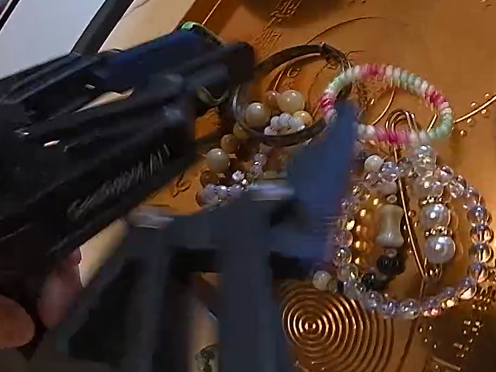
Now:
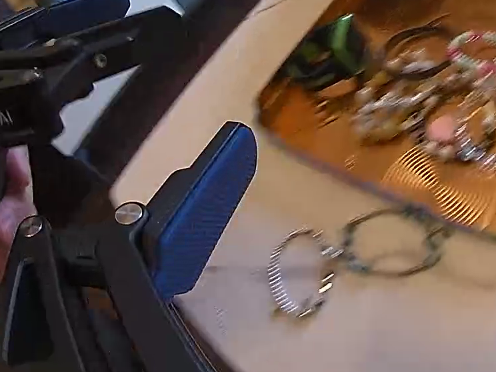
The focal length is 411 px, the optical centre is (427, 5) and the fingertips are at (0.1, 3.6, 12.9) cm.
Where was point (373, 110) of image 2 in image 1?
[221, 194]
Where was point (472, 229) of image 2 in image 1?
out of view
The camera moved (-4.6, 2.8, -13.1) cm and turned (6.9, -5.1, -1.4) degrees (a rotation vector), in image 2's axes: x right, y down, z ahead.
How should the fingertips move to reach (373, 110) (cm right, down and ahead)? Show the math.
In image 1: (221, 194)
Lens distortion: too large to triangulate
Estimated depth ≈ 28.7 cm
Right of the camera ≈ -3.9 cm
Down from the camera ≈ 7.6 cm
From the fingertips = (right, down, depth) - fingertips = (-3.9, 7.6, 28.7) - (0.1, 3.6, 12.9) = (-4.0, 4.0, 15.8) cm
Between the fingers? no
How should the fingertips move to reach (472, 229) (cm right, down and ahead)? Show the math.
In image 1: out of view, so can't triangulate
Estimated depth ≈ 20.3 cm
Right of the camera ≈ 2.5 cm
Down from the camera ≈ 12.4 cm
From the fingertips = (right, down, depth) - fingertips = (2.5, 12.4, 20.3) - (0.1, 3.6, 12.9) = (2.4, 8.8, 7.4) cm
Between the fingers? no
